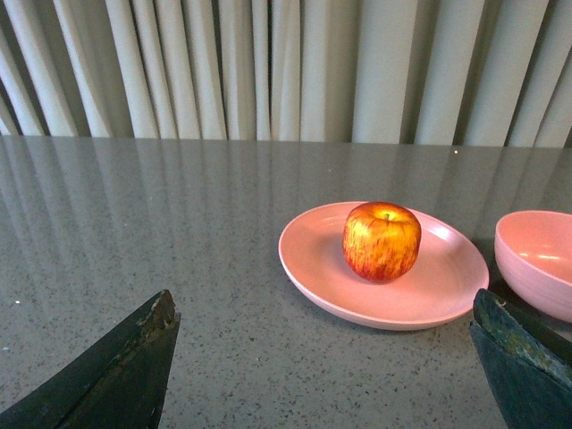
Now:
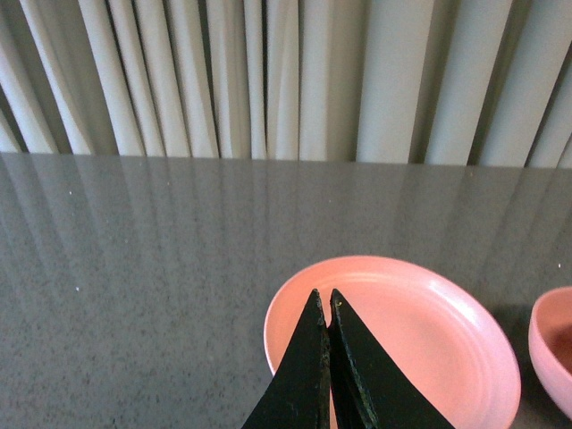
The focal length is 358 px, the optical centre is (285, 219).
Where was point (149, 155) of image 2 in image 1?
[163, 137]
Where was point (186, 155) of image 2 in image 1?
[197, 137]
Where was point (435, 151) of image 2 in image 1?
[423, 134]
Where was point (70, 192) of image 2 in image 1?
[94, 166]
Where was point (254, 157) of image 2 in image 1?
[259, 139]
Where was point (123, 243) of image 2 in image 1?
[148, 200]
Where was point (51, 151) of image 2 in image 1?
[72, 134]
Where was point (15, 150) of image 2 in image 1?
[39, 133]
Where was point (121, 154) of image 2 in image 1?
[137, 136]
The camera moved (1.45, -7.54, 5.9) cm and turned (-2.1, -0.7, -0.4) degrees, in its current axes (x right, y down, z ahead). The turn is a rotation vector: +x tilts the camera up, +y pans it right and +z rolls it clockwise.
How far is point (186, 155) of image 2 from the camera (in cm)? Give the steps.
Match in image 1: (197, 137)
Lens distortion: small
With the camera's turn undone = (197, 137) rotated by (2.1, 0.7, 0.4) degrees = (201, 123)
Shift in y = 123 - 155 = -32 px
Pixels from centre = 123 - 219 = -96 px
Depth = (focal length * move down - pixels from centre * move ahead) / shift = (358 * (-7.54) - (-96) * 5.9) / (-32) = (-2699.32 - (-566.4)) / (-32) = -2132.92 / (-32) = 66.7 cm
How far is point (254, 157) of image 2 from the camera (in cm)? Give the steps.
Match in image 1: (259, 139)
Lens distortion: small
With the camera's turn undone = (259, 139) rotated by (2.1, 0.7, 0.4) degrees = (264, 125)
Shift in y = 125 - 157 = -32 px
Pixels from centre = 125 - 219 = -94 px
Depth = (focal length * move down - pixels from centre * move ahead) / shift = (358 * (-7.54) - (-94) * 5.9) / (-32) = (-2699.32 - (-554.6)) / (-32) = -2144.72 / (-32) = 67.0 cm
